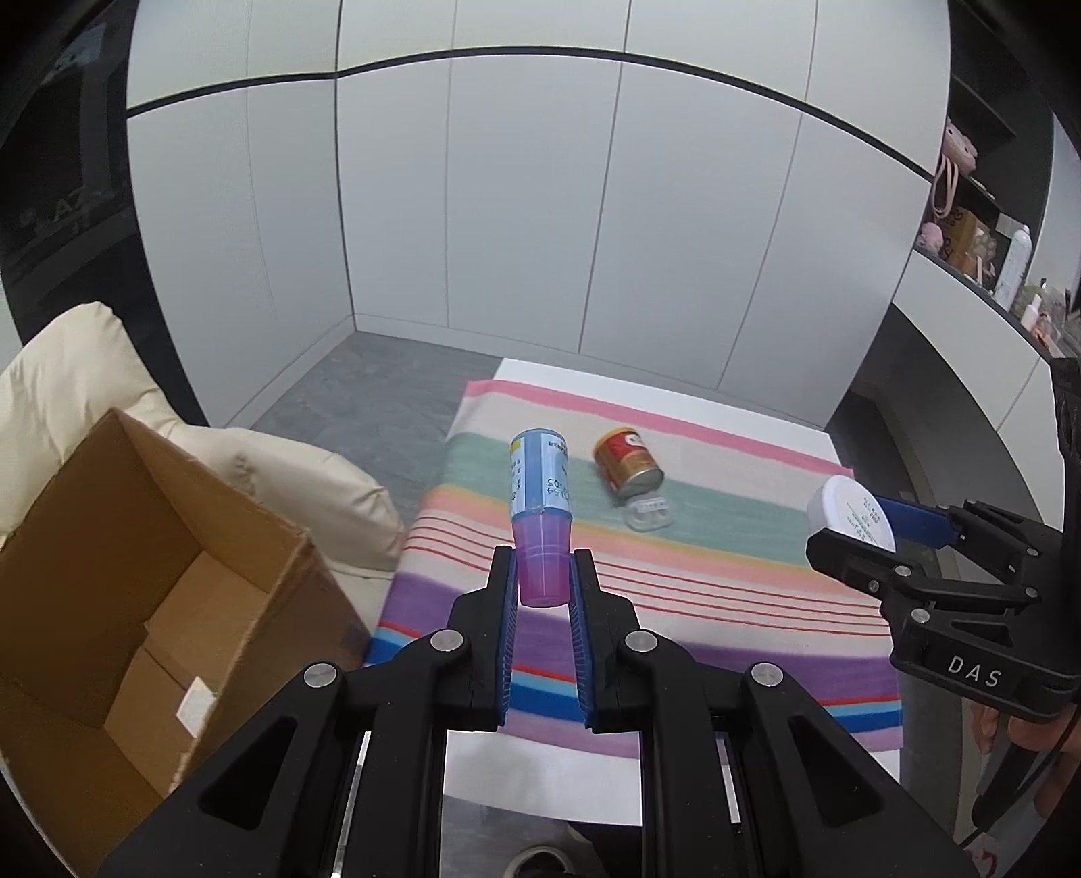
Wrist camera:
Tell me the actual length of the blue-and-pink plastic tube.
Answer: Roughly 5.7 centimetres
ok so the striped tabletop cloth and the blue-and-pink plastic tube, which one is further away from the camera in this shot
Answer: The striped tabletop cloth
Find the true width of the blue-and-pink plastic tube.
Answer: Roughly 1.9 centimetres
